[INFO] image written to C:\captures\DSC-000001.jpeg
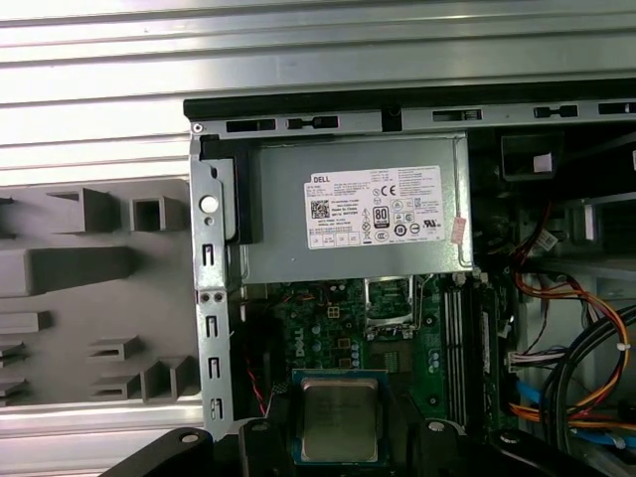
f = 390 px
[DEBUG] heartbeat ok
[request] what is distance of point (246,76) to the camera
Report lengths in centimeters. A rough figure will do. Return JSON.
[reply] {"answer_cm": 38}
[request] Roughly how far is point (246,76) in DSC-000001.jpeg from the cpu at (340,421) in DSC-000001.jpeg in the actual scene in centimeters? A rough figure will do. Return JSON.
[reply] {"answer_cm": 33}
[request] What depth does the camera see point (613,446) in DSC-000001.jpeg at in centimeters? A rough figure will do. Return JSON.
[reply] {"answer_cm": 32}
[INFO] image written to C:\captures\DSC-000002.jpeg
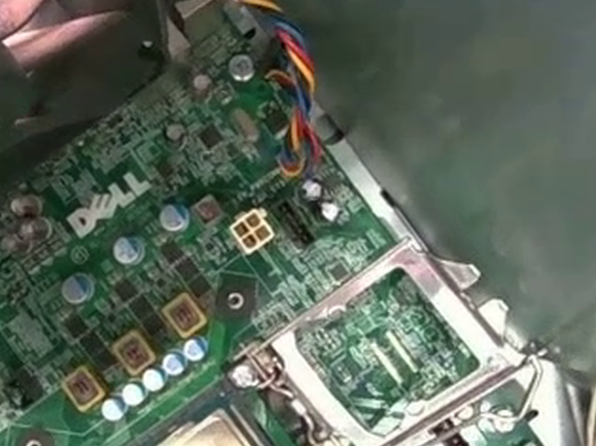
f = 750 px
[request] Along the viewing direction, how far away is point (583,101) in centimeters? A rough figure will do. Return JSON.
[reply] {"answer_cm": 12}
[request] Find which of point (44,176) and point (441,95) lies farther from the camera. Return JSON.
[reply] {"answer": "point (44,176)"}
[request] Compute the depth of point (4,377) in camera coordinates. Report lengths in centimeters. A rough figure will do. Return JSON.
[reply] {"answer_cm": 21}
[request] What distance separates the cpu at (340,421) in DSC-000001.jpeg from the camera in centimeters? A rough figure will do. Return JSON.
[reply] {"answer_cm": 15}
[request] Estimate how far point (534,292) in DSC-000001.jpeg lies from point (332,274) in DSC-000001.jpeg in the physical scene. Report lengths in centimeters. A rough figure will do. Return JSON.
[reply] {"answer_cm": 21}
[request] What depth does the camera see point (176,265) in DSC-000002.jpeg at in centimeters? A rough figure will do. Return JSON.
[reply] {"answer_cm": 22}
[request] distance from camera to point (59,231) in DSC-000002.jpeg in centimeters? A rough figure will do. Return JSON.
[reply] {"answer_cm": 22}
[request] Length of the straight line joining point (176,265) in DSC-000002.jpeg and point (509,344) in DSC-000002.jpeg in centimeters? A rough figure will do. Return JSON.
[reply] {"answer_cm": 10}
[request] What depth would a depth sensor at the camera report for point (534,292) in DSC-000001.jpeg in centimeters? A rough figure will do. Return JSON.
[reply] {"answer_cm": 34}
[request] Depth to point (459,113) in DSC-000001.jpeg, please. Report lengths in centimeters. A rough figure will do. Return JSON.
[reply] {"answer_cm": 21}
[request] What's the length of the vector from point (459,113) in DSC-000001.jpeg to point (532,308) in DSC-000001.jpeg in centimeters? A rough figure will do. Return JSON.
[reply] {"answer_cm": 25}
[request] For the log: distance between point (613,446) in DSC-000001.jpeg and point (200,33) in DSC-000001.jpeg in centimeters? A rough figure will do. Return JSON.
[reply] {"answer_cm": 52}
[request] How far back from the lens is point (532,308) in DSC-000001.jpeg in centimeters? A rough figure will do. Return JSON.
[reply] {"answer_cm": 38}
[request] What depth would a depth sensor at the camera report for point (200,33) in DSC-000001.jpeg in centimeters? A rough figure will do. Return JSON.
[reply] {"answer_cm": 38}
